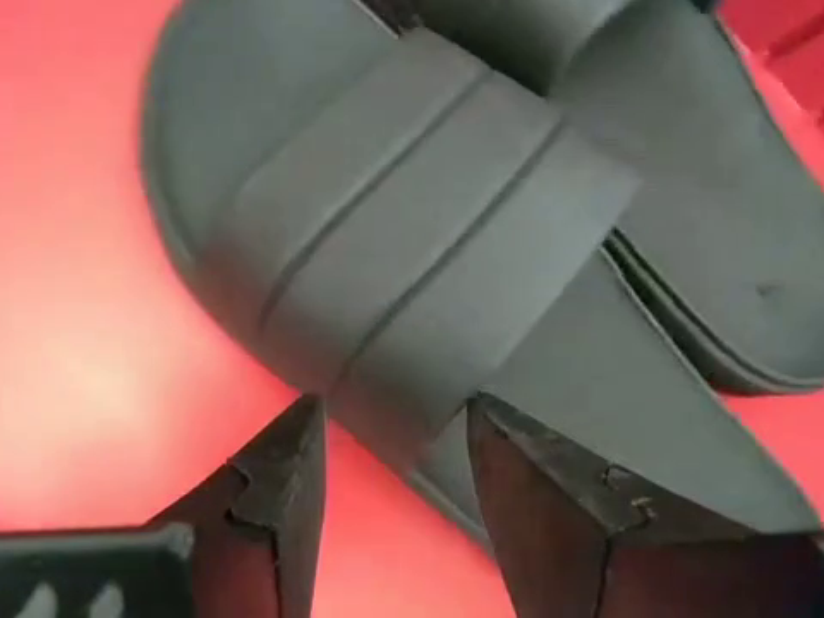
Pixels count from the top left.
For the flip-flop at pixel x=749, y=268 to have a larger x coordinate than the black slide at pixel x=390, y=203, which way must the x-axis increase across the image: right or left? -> Right.
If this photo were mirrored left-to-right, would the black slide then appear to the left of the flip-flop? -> No.
